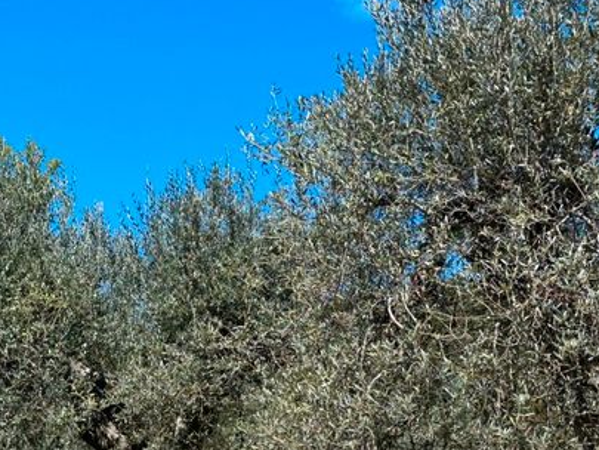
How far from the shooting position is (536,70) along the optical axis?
8.38m

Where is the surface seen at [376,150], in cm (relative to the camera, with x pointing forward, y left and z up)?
(873, -68, 64)

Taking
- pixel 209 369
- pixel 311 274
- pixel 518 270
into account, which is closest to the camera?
pixel 518 270

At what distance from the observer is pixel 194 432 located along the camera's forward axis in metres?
16.8

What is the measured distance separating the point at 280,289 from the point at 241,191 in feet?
9.09

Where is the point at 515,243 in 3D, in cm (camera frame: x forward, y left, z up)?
(772, -170, -14)

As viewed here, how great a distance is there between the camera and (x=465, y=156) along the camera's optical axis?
27.7 feet

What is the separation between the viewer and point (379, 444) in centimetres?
846

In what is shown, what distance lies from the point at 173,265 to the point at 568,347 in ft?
34.9

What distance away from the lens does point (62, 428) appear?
16.8m

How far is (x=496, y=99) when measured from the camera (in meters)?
8.27

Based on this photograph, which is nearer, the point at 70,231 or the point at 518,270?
the point at 518,270

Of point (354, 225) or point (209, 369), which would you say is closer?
point (354, 225)

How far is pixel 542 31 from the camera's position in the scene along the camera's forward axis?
857cm

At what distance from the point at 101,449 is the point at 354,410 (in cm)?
994

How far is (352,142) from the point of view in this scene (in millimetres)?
8910

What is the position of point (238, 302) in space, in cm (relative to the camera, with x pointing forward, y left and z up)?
(1651, 99, -129)

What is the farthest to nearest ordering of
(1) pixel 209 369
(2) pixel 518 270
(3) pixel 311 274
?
(1) pixel 209 369
(3) pixel 311 274
(2) pixel 518 270

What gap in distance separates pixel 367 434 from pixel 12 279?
987 centimetres

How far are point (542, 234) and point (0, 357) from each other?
1132 centimetres

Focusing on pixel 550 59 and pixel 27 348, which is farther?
pixel 27 348

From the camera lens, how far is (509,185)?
8.12 metres

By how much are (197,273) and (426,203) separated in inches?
343
